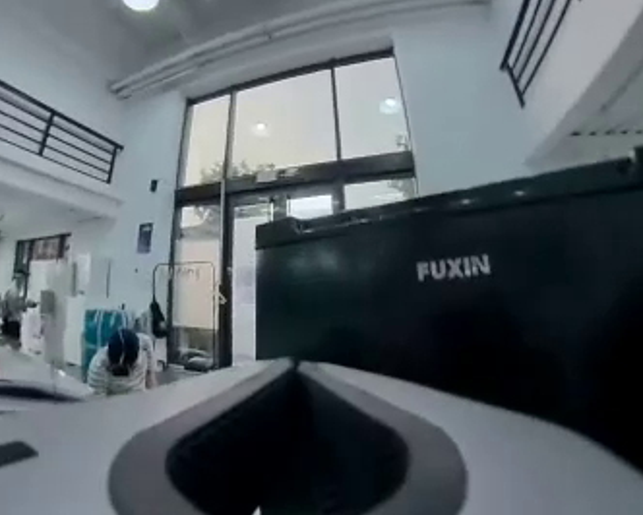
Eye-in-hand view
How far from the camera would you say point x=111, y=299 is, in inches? Depth: 150.1in.
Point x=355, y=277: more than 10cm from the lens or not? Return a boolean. true
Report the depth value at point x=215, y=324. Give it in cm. 371.8cm, roughly.
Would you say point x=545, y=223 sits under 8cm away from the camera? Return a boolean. false
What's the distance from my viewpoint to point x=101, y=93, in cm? Around 365.6cm.
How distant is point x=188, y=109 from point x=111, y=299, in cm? Roughly 335.2cm in a straight line.
